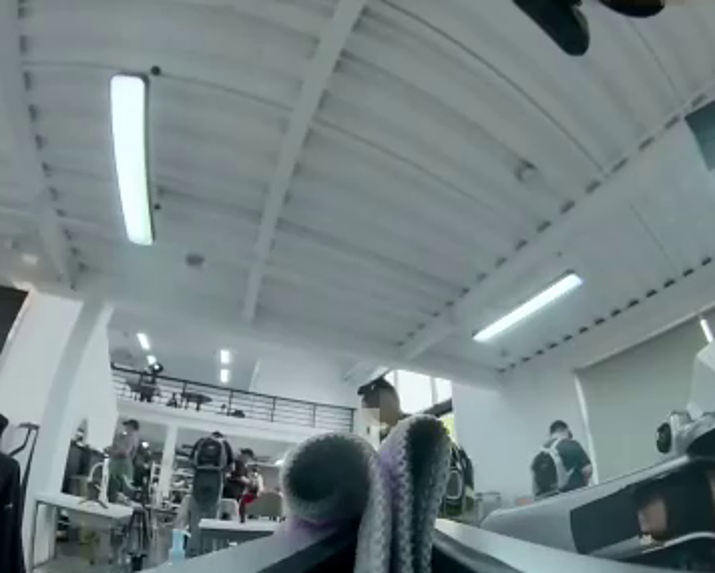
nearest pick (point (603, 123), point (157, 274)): Point (603, 123)
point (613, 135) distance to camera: 5.2 feet
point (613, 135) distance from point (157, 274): 12.7 feet
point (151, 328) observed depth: 10.7 feet
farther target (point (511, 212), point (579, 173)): Point (511, 212)
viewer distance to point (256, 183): 7.0 feet
